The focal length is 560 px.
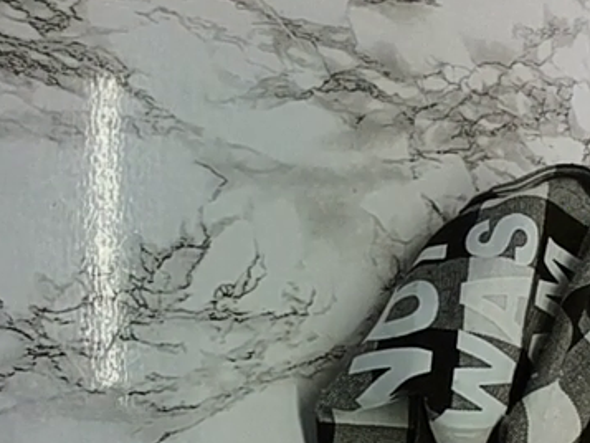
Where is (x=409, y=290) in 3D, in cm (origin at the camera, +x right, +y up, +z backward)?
(5.1, -3.0, -24.4)

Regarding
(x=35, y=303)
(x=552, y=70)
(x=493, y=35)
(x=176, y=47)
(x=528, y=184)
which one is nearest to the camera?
(x=35, y=303)

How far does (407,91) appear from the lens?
11.93 inches

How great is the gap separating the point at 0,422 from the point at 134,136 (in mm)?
126

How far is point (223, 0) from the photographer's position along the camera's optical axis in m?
0.257

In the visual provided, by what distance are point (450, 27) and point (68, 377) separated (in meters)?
0.294

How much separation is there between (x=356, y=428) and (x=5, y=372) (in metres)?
0.148

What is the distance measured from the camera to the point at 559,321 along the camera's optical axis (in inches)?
9.37

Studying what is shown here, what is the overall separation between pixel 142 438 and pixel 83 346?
4.4 cm

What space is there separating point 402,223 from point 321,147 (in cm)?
5.9

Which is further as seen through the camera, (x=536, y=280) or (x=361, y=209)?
(x=361, y=209)

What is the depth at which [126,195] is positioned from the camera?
220 mm

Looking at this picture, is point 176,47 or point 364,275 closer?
point 176,47

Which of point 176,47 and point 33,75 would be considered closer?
point 33,75

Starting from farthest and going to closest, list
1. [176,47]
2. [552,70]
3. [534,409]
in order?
[552,70] > [176,47] > [534,409]

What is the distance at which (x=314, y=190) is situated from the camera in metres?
0.263

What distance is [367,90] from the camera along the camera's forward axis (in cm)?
28.9

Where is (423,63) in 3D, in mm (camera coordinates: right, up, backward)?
(75, 94, -314)

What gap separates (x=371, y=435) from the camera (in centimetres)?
23.4

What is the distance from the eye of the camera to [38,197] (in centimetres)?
20.3

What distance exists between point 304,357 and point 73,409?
10.4 cm

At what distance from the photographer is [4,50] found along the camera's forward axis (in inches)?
8.01

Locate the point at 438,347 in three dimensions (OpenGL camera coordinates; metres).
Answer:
(0.058, -0.051, -0.217)
